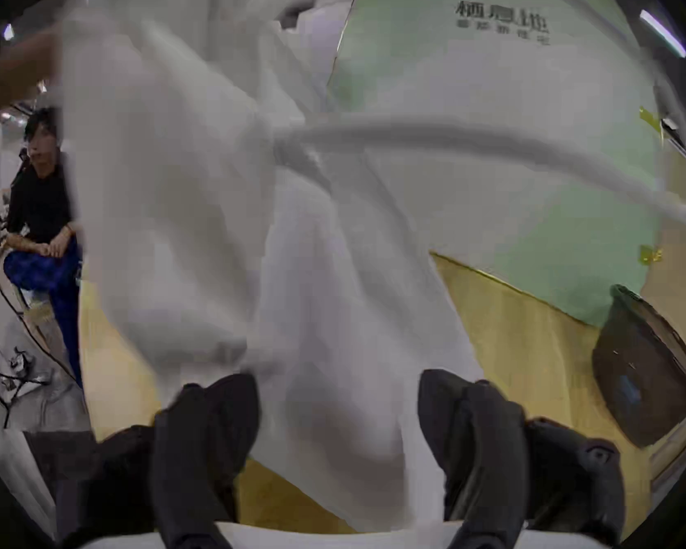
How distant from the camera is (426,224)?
1.981 ft

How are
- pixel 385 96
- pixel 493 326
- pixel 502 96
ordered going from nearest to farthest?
1. pixel 493 326
2. pixel 502 96
3. pixel 385 96

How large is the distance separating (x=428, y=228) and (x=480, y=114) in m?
0.357

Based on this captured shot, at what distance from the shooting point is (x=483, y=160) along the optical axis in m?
0.481

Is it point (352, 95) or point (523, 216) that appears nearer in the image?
point (523, 216)

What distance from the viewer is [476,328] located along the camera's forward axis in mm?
341

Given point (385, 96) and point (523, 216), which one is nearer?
point (523, 216)

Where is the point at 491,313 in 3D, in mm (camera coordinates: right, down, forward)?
(285, 75, 388)

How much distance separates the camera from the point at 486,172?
1.594 ft

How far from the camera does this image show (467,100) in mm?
455

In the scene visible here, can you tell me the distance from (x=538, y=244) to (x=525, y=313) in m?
0.188

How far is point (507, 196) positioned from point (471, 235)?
0.459 feet

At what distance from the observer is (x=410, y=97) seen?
0.532m

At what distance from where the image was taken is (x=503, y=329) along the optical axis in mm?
345

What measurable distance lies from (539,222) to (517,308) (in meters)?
0.228

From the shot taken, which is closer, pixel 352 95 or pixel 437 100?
pixel 437 100

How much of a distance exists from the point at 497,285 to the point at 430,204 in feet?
0.904

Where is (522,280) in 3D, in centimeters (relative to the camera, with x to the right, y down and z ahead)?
(46.3, 1.8, 48.9)

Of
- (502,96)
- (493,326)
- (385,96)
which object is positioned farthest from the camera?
(385,96)

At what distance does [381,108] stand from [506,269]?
0.582 metres

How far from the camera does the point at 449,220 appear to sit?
568 mm

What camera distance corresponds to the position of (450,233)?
0.574 m

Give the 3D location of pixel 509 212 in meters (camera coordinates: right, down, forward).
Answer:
(0.418, -0.154, 0.478)
